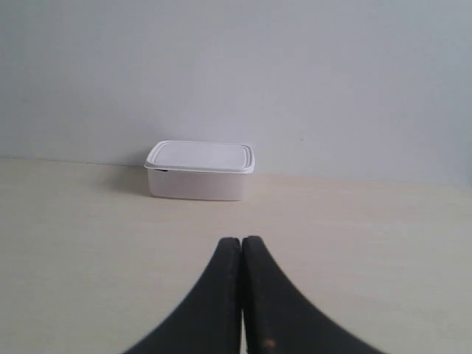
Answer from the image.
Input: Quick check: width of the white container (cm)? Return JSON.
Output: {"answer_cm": 17.6}
